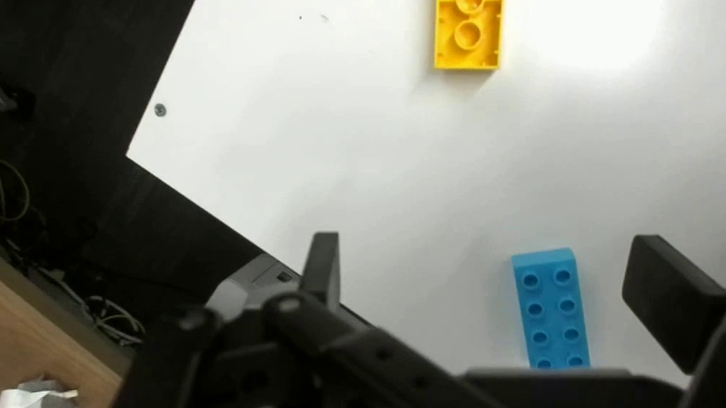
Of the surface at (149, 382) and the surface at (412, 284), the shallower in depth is the surface at (149, 382).
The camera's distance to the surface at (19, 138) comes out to one hundred thirty-two centimetres.
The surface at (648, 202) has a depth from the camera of twenty-seven centimetres.
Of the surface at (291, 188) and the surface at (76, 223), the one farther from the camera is the surface at (76, 223).
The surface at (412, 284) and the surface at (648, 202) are thirteen centimetres apart.
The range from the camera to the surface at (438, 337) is thirty-one centimetres.
